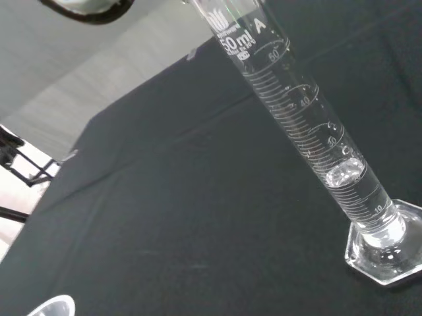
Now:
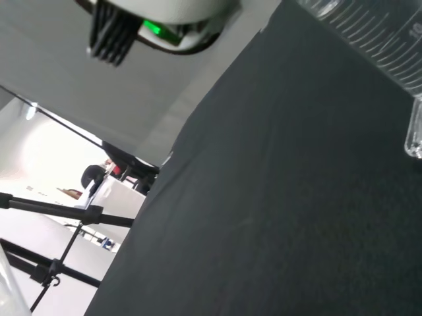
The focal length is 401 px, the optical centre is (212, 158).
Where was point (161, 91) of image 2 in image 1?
[51, 66]
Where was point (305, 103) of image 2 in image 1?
[249, 171]
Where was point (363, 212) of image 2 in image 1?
[311, 295]
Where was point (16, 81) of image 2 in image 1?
out of view
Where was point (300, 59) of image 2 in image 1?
[240, 121]
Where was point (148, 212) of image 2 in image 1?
[51, 214]
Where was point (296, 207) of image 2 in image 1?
[249, 270]
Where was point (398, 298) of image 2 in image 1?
out of view
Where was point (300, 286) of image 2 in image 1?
out of view
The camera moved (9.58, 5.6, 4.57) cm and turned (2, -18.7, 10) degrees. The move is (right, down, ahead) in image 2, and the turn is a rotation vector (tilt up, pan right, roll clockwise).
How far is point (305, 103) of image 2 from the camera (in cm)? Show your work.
In image 1: (249, 171)
Lens distortion: small
With the camera's turn undone = (249, 171) rotated by (-2, 18.7, -10) degrees = (393, 167)
Shift in x = 393 - 305 = 88 px
Pixels from centre = 393 - 212 = 181 px
Depth = (focal length * move right - pixels from centre * move ahead) / shift = (401 * 9.58 - 181 * 4.57) / 88 = (3841.58 - 827.17) / 88 = 3014.41 / 88 = 34.3 cm
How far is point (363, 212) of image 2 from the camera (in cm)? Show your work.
In image 1: (311, 295)
Lens distortion: small
With the camera's turn undone = (311, 295) rotated by (-2, 18.7, -10) degrees = (500, 299)
Shift in x = 500 - 363 = 137 px
Pixels from centre = 500 - 212 = 288 px
Depth = (focal length * move right - pixels from centre * move ahead) / shift = (401 * 9.58 - 288 * 4.57) / 137 = (3841.58 - 1316.16) / 137 = 2525.42 / 137 = 18.4 cm
